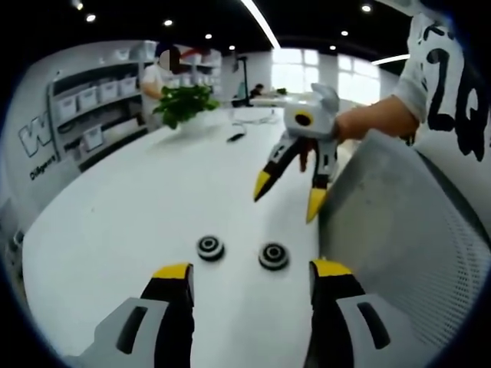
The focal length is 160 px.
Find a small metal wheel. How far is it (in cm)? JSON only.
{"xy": [273, 254], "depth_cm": 21.6}
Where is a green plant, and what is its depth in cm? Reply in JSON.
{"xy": [181, 103], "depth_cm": 67.2}
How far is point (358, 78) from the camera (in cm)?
299.6
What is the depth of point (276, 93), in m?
3.411
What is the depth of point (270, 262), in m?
0.206
